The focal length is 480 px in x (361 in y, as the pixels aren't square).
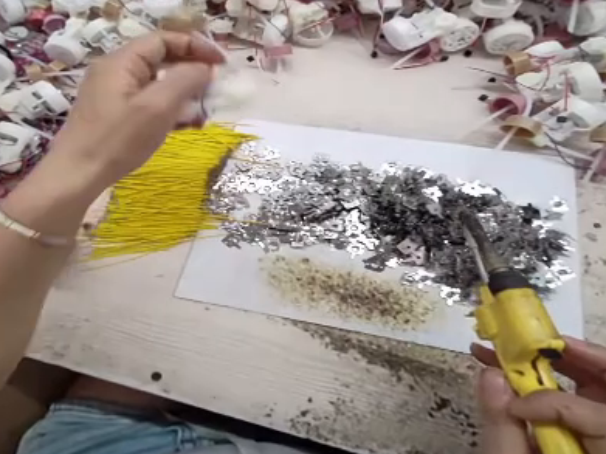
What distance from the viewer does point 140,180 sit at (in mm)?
389

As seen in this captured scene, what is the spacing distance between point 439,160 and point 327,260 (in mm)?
147

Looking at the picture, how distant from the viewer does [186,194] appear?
0.386m

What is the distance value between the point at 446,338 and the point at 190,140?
0.278 meters

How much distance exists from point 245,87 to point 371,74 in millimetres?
119

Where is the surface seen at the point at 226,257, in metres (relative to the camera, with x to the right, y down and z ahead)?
(-0.061, 0.031, 0.383)

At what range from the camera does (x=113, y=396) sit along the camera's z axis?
480 millimetres

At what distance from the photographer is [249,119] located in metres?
0.416

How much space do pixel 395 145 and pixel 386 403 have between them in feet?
0.824

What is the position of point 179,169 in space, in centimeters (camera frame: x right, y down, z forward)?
(-10.3, -6.3, 38.8)

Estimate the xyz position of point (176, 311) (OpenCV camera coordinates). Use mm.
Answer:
(-96, 82, 369)

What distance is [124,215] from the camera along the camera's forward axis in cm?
38.2

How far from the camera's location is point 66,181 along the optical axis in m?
0.226

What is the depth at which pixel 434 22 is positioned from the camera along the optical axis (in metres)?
0.403

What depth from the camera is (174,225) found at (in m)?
0.385

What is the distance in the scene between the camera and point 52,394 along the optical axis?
0.496 metres

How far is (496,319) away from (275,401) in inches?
6.72
